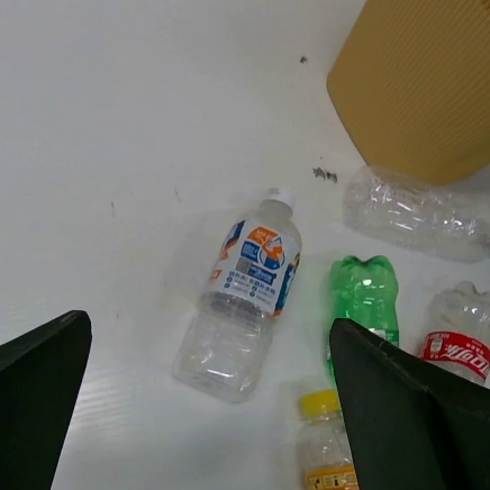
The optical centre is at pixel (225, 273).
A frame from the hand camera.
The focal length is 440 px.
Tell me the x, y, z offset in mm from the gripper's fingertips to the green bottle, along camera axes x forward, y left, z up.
(235, -125, 5)

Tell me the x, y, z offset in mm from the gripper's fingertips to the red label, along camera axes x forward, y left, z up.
(247, -213, -50)

